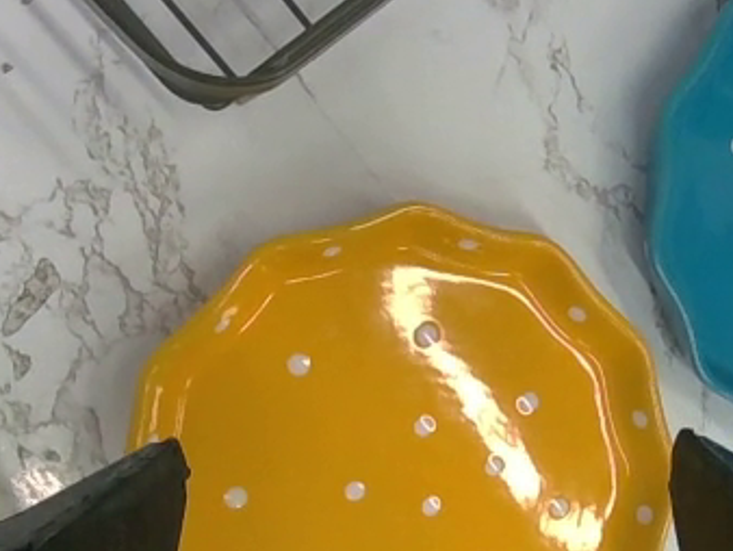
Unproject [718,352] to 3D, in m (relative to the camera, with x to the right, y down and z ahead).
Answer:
(0.138, 0.030, 0.321)

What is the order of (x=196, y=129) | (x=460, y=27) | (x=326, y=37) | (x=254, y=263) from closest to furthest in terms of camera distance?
1. (x=326, y=37)
2. (x=254, y=263)
3. (x=196, y=129)
4. (x=460, y=27)

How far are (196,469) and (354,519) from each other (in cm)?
5.6

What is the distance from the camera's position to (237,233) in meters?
0.293

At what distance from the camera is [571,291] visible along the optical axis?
29.7 cm

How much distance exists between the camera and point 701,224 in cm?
32.2

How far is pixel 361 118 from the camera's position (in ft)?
0.997

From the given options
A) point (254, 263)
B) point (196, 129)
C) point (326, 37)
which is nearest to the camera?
point (326, 37)

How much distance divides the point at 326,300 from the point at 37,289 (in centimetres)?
9.1

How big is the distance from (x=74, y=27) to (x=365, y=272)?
0.395 feet

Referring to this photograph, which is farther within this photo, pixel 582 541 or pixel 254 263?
pixel 582 541

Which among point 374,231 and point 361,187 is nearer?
point 374,231

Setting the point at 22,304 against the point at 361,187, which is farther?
the point at 361,187

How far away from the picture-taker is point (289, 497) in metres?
0.283

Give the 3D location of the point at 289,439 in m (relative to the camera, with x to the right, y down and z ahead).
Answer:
(-0.025, 0.055, 0.284)

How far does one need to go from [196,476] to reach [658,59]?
232 mm

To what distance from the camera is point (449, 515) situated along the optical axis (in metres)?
0.295

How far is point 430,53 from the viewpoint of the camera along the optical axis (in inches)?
12.21

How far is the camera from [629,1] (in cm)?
32.9

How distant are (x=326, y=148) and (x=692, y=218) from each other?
0.465 feet

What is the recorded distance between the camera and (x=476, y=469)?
0.298m

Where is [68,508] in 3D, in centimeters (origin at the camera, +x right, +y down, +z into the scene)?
(-3.8, 3.0, 10.9)

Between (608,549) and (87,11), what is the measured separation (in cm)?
25.9
